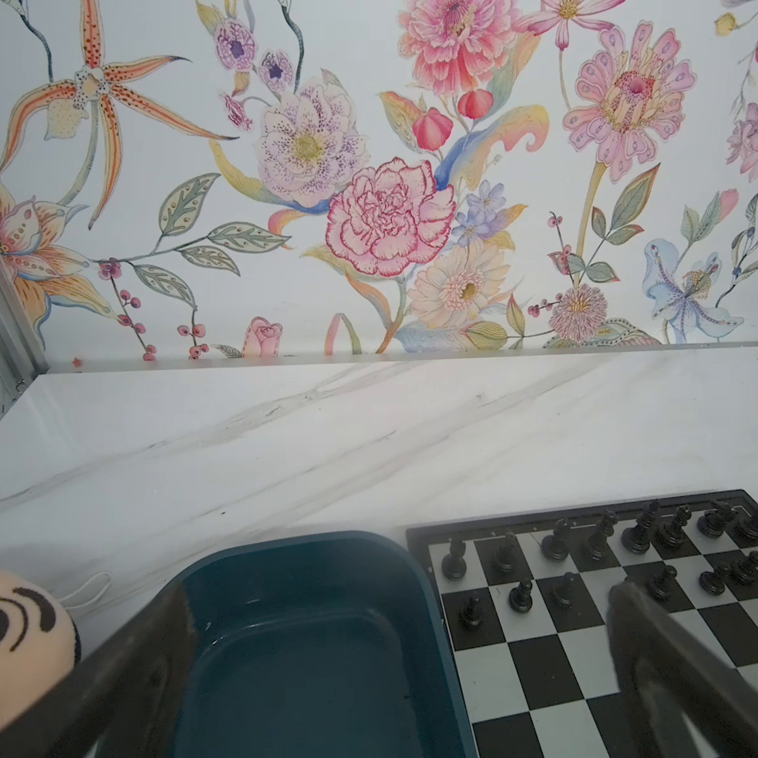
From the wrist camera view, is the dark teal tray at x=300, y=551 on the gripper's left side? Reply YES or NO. YES
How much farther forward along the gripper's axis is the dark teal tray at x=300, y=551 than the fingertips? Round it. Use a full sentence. To be level with the dark teal tray at x=300, y=551, the gripper must still advance 14 cm.
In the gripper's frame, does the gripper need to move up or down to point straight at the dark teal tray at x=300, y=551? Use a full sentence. In the gripper frame, the vertical direction toward the dark teal tray at x=300, y=551 is down.
